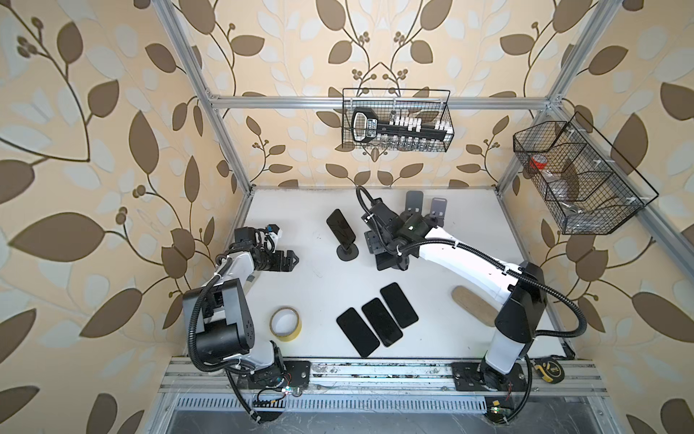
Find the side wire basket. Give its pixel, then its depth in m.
(589, 189), 0.743 m
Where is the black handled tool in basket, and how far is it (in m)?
(366, 126), 0.856 m
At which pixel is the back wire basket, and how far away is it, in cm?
(417, 120), 82.5 cm
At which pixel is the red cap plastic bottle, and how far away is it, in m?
(538, 161), 0.891 m
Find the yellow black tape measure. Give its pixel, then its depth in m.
(553, 371), 0.736 m
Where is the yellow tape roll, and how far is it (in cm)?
(286, 338), 83.0 cm
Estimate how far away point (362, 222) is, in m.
0.631
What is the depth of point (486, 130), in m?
1.029
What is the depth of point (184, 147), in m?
0.828
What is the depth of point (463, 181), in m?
1.241
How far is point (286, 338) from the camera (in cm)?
83.0
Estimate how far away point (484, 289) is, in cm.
49.6
